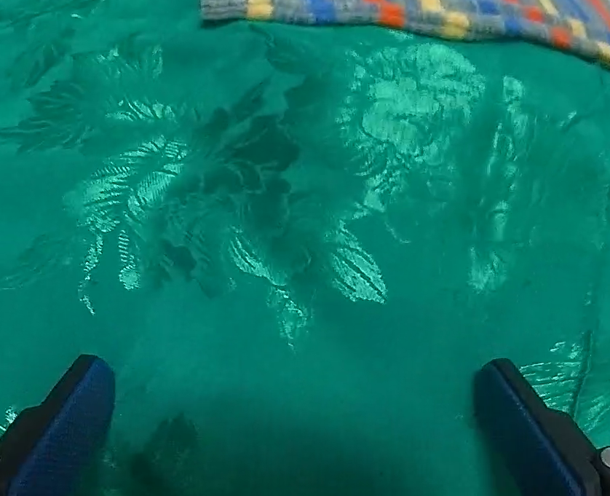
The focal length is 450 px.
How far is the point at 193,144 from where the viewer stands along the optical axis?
140 millimetres

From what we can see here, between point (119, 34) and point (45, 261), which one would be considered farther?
point (119, 34)

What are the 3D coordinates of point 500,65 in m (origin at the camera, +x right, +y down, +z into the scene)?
(0.084, -0.077, 0.168)

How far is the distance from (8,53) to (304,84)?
140 mm

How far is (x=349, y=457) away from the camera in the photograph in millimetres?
101

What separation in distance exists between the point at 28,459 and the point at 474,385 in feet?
0.348

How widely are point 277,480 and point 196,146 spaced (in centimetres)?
10.2

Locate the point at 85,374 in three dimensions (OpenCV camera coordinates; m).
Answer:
(-0.050, 0.029, 0.091)

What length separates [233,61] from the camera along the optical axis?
15.8 cm

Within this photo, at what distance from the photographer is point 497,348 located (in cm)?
11.6

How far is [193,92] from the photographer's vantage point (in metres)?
0.150

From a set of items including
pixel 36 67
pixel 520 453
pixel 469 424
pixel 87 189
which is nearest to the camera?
pixel 520 453

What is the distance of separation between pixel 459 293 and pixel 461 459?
4.6cm

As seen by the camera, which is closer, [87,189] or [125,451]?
[125,451]

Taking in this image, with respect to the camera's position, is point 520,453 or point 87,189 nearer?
point 520,453

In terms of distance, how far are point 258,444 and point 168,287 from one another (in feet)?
0.158

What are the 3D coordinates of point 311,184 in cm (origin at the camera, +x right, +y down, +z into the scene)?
(0.2, -1.9, 13.5)

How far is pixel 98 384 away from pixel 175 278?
0.121ft

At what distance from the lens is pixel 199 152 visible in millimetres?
139

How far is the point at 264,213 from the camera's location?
0.130 m

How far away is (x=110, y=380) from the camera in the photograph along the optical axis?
0.333ft

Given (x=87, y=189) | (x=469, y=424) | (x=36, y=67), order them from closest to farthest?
(x=469, y=424) → (x=87, y=189) → (x=36, y=67)

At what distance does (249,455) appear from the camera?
10.0cm
